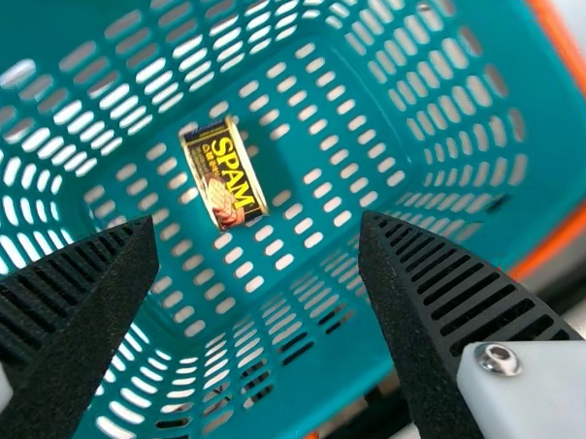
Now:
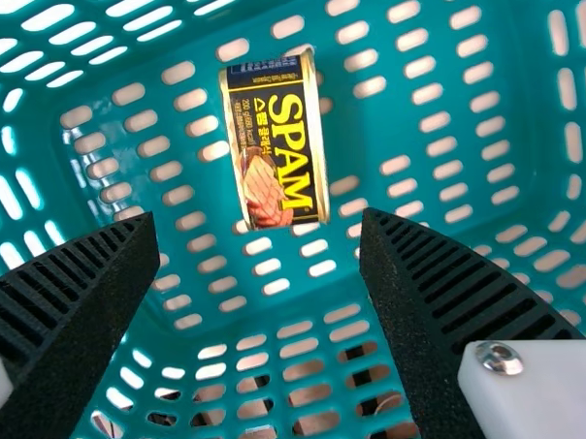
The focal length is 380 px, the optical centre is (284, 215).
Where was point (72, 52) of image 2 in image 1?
[91, 145]
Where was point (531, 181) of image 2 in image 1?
[409, 165]
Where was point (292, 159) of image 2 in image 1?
[234, 175]
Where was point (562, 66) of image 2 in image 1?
[387, 88]
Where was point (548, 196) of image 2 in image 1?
[423, 168]
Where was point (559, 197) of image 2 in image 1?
[425, 166]
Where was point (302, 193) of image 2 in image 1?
[245, 194]
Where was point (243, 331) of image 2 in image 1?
[236, 321]
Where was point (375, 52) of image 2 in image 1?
[277, 111]
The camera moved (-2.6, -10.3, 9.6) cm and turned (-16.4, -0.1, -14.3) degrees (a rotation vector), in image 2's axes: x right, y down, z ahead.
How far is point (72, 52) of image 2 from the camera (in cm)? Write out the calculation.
Match in image 1: (91, 145)
Lens distortion: small
Corrected for the turn = (91, 145) rotated by (16.4, 0.1, 14.3) degrees = (109, -30)
Shift in y = -30 − 52 = -82 px
Pixels from centre = -30 − 215 = -245 px
Depth = (focal length × move down − pixels from centre × move ahead) / shift = (380 × (-10.3) − (-245) × 9.6) / (-82) = (-3914 − (-2352)) / (-82) = -1562 / (-82) = 19.0 cm
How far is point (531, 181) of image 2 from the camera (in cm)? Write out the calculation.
Match in image 1: (409, 165)
Lens distortion: small
Corrected for the turn = (409, 165) rotated by (16.4, 0.1, 14.3) degrees = (442, 84)
Shift in y = 84 − 181 = -97 px
Pixels from centre = 84 − 215 = -131 px
Depth = (focal length × move down − pixels from centre × move ahead) / shift = (380 × (-10.3) − (-131) × 9.6) / (-97) = (-3914 − (-1257.6)) / (-97) = -2656.4 / (-97) = 27.4 cm
